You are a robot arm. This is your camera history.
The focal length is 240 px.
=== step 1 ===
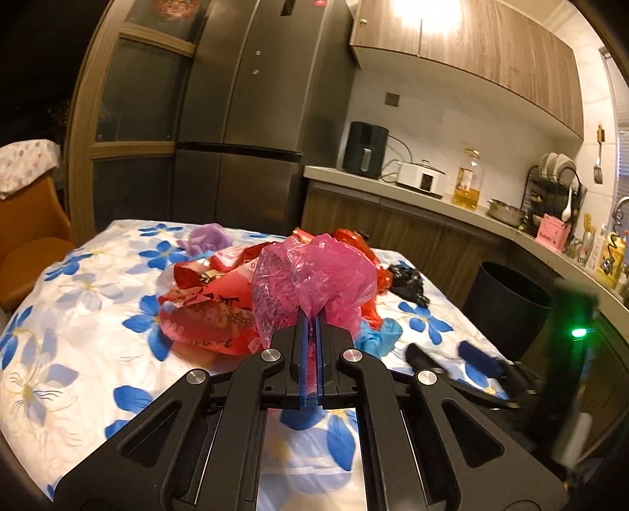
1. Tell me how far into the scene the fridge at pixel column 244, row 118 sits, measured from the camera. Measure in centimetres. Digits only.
86.9
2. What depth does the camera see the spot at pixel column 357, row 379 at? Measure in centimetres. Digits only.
7.3
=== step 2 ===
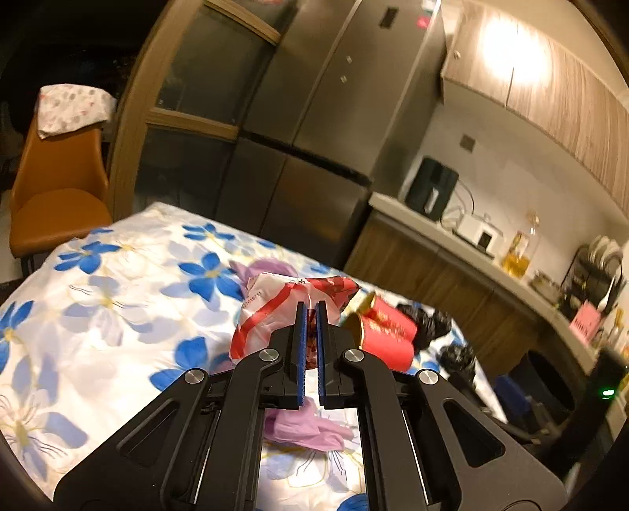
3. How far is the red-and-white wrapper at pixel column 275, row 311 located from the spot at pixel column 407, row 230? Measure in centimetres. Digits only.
85.2
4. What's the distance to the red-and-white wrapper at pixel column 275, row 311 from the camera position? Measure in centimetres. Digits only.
14.0
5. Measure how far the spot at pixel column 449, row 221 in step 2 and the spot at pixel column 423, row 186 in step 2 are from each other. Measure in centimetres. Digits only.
29.1
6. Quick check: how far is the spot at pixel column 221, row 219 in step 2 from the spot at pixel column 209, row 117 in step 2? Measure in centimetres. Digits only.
54.5
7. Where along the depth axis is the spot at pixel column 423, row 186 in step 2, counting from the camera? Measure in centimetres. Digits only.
107.3
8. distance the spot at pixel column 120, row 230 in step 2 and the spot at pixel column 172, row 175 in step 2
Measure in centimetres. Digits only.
81.7
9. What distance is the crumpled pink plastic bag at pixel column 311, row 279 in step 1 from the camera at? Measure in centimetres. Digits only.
11.6
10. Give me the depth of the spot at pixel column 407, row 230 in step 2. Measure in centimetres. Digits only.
88.6
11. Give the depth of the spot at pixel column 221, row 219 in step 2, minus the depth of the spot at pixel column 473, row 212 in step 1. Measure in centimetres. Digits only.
38.7
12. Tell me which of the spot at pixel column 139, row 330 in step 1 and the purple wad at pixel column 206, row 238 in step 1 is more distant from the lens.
purple wad at pixel column 206, row 238 in step 1
